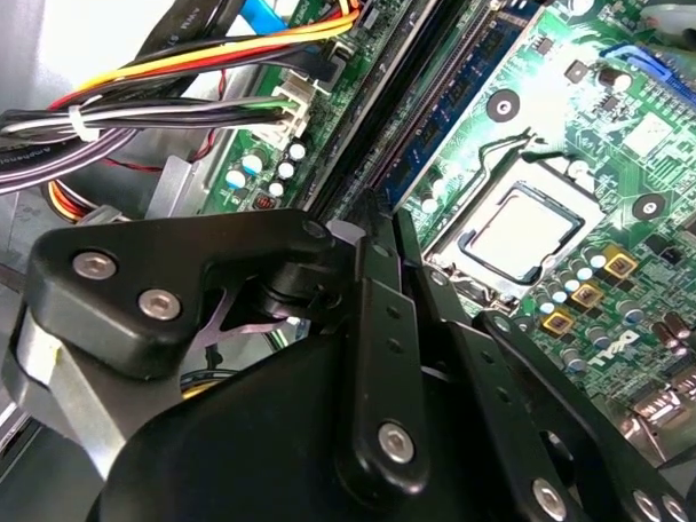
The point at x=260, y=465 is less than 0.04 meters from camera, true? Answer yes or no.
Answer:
no
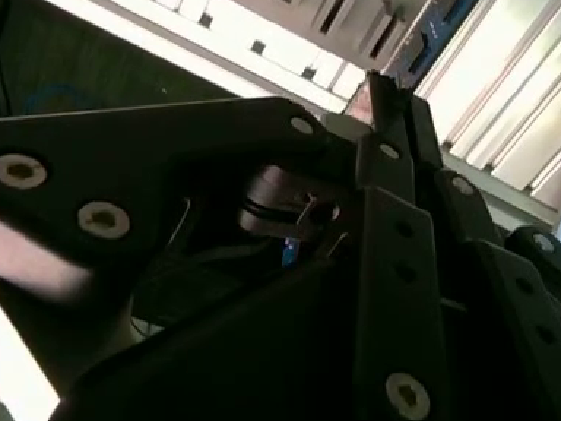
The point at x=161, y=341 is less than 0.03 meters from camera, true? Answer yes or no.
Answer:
no
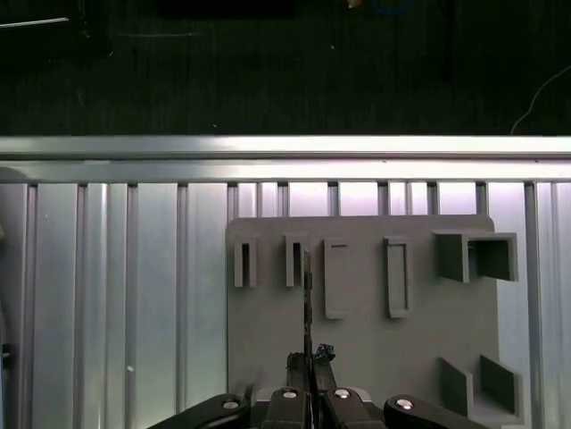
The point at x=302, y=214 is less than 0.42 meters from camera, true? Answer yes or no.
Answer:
yes
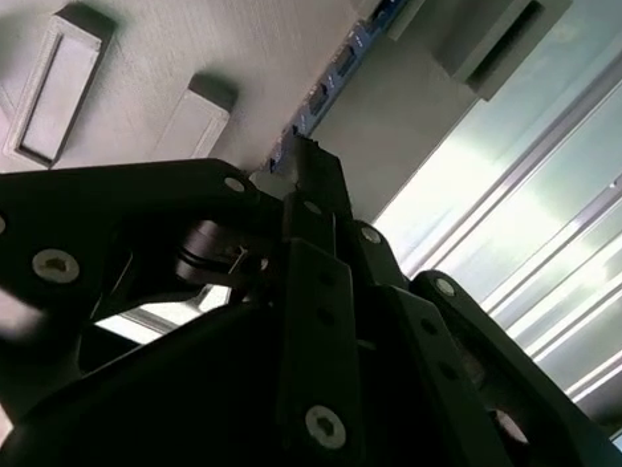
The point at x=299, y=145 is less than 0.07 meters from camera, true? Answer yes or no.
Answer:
no
